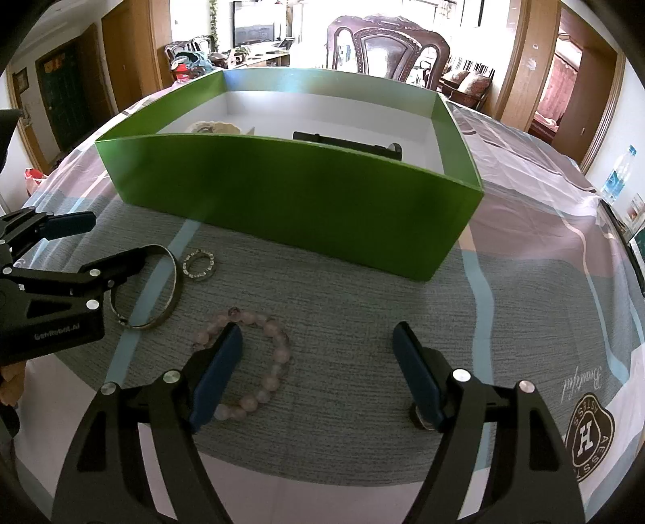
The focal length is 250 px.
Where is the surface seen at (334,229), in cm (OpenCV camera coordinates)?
(0.9, -1.8, 13.2)

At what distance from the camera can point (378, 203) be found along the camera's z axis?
0.359 ft

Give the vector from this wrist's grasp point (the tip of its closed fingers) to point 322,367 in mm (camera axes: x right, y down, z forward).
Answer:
(1, 15, -14)

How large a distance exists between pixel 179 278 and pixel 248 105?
10.15 inches

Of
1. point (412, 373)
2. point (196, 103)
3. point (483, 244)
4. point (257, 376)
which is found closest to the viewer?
point (412, 373)

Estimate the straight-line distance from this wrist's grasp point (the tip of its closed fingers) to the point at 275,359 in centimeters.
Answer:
2.8

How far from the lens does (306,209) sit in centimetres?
12.7

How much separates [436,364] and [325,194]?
0.290ft

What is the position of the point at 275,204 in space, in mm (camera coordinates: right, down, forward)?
(-23, -31, 131)

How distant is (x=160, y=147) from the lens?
0.382 ft

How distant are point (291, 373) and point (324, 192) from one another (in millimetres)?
88

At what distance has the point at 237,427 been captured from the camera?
0.307 ft

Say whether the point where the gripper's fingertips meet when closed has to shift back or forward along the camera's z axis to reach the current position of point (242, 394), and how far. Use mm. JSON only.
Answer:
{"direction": "back", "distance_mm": 25}

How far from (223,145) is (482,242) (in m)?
0.197

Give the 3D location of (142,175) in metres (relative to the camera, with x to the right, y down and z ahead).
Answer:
(-0.130, -0.065, 0.142)

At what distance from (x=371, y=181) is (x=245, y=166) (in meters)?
0.062

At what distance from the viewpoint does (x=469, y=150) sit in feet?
0.356

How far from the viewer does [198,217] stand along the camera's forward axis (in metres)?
0.164

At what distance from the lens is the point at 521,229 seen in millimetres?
187

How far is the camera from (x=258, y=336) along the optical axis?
122 mm

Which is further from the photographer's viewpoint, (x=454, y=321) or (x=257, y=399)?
(x=454, y=321)

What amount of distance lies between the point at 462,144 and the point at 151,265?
21.5cm

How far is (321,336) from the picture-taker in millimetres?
124

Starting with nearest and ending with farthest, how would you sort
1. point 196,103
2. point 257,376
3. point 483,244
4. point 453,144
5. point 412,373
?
point 412,373
point 257,376
point 453,144
point 483,244
point 196,103

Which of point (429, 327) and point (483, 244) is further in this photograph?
point (483, 244)

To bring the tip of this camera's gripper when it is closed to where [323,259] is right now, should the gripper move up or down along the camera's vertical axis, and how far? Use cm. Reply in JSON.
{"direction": "up", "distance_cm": 3.8}

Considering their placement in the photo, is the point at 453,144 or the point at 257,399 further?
the point at 453,144
